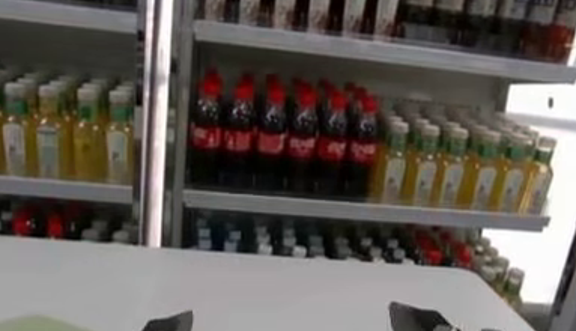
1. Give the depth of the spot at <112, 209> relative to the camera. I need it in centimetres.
128.2 cm.
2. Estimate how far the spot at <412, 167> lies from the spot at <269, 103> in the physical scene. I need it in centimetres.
35.8 cm.
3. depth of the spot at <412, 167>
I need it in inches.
45.4 in.
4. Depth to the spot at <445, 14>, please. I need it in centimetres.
112.6 cm.
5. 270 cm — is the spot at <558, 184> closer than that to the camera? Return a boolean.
True
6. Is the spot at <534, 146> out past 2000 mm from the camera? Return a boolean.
False
